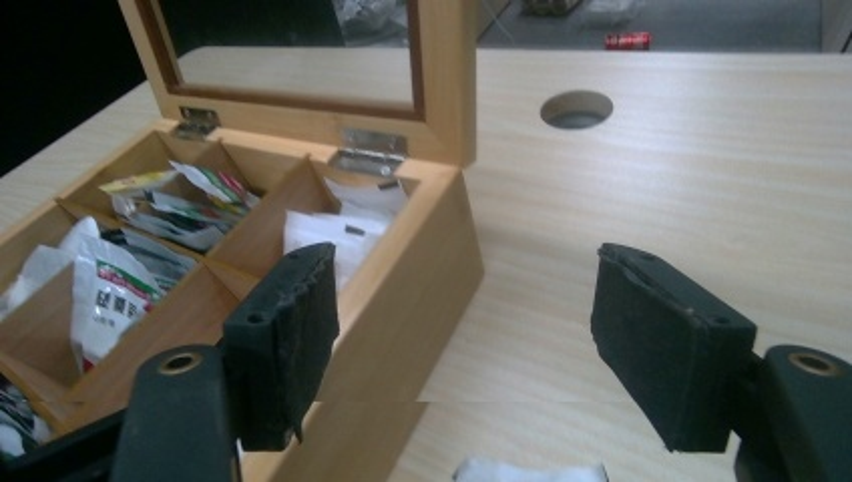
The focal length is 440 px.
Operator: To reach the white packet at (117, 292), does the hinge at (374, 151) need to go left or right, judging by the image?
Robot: left
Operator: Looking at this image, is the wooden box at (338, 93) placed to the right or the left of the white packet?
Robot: right
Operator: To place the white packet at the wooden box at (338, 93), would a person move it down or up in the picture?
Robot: up
